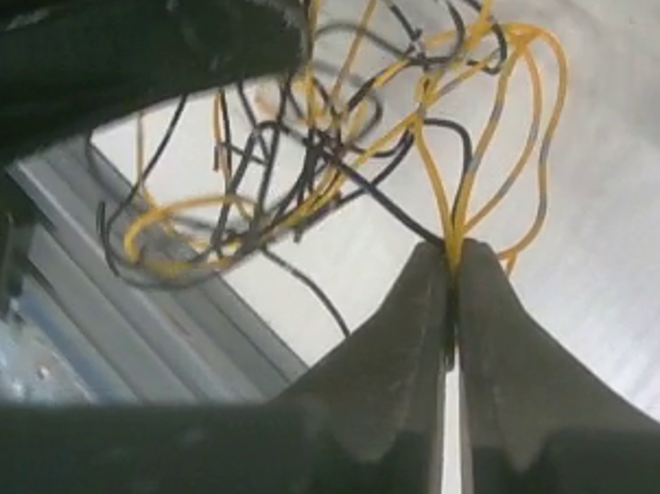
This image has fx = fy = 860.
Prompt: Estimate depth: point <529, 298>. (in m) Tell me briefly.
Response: Close to 0.209 metres.

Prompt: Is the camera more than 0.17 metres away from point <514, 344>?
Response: no

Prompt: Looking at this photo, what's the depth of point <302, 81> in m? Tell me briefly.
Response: Depth: 0.230 metres.

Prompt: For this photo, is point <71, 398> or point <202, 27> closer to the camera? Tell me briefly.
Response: Point <202, 27>, it seems.

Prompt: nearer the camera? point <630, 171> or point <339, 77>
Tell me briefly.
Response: Point <630, 171>.

